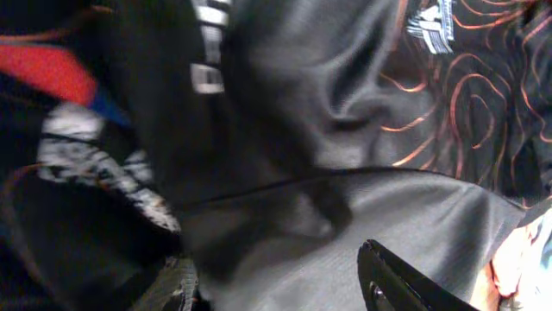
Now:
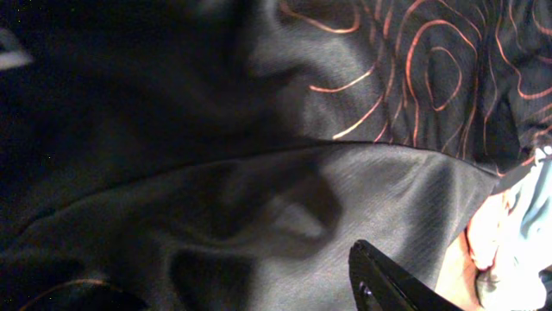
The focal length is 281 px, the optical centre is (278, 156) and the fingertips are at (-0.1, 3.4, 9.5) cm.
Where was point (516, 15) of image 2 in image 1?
[539, 70]
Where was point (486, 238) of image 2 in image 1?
[510, 266]
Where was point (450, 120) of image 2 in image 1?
[485, 157]
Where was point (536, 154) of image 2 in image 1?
out of view
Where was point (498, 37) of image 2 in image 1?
[523, 89]
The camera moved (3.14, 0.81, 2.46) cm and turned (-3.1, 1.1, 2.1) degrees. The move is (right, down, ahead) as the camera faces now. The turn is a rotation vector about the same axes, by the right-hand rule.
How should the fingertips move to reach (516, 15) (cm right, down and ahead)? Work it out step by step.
In image 1: (539, 70)
Lens distortion: small
Without the rotation = (539, 70) rotated by (3.1, -1.1, -2.1) degrees = (530, 45)
Parallax in y = 45 - 15 = 30 px
Pixels from centre = 45 - 156 = -111 px
Depth = (focal length * move down - pixels from centre * move ahead) / parallax = (281 * 0.81 - (-111) * 2.46) / 30 = (227.61 - (-273.06)) / 30 = 500.67 / 30 = 16.7 cm
Right of the camera: about 14.3 cm
Down from the camera: about -8.4 cm
From the fingertips = (right, down, depth) - fingertips = (14.3, -8.4, 16.7) - (-0.1, 3.4, 9.5) = (14.4, -11.8, 7.2) cm
Between the fingers? no
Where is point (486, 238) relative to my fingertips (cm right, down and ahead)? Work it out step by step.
In image 1: (510, 266)
Lens distortion: small, but there's too little parallax to triangulate reliably
Depth: about 23.8 cm
Right of the camera: about 17.8 cm
Down from the camera: about 7.1 cm
From the fingertips = (right, down, depth) - fingertips = (17.8, 7.1, 23.8) - (-0.1, 3.4, 9.5) = (17.9, 3.7, 14.3) cm
Between the fingers? no
